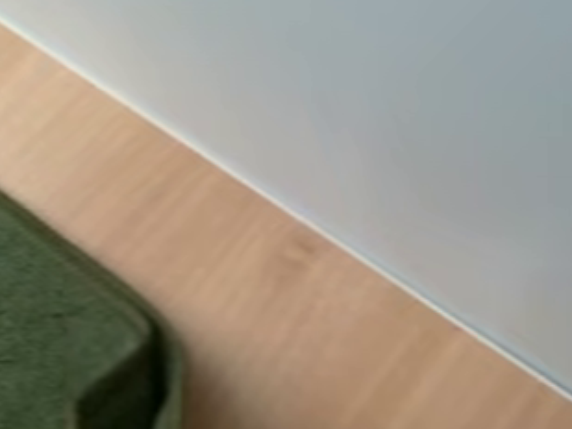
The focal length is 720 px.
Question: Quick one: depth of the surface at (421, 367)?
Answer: approx. 18.7 cm

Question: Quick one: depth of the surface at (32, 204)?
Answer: approx. 22.4 cm

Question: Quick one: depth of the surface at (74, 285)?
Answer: approx. 20.7 cm

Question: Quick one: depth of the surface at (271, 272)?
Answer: approx. 20.5 cm

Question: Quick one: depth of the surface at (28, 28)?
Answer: approx. 26.8 cm

